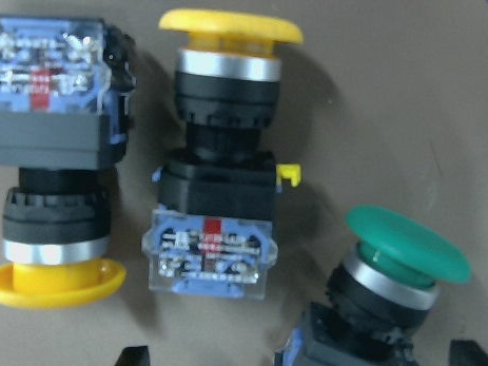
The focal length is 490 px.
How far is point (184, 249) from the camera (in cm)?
13.3
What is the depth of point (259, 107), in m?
0.129
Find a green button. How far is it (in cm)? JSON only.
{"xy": [396, 246], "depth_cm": 12.9}
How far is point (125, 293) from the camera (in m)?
0.167
